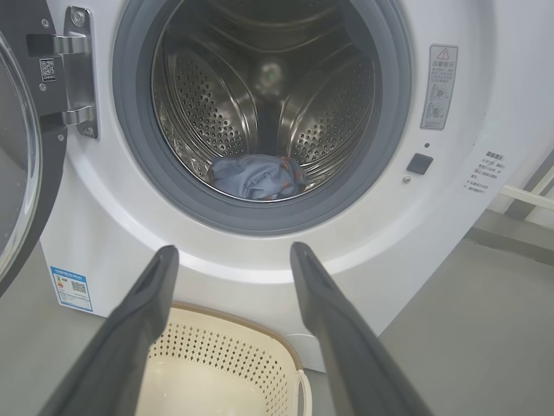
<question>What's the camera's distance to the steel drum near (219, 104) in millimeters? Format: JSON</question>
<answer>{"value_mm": 590}</answer>
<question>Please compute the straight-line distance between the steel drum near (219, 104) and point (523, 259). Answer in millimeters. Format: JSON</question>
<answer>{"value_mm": 1388}</answer>
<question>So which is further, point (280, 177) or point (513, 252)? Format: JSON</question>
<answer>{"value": "point (513, 252)"}</answer>
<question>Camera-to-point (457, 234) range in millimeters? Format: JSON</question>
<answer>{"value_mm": 357}</answer>
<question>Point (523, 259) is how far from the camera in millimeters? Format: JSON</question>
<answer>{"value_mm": 1256}</answer>
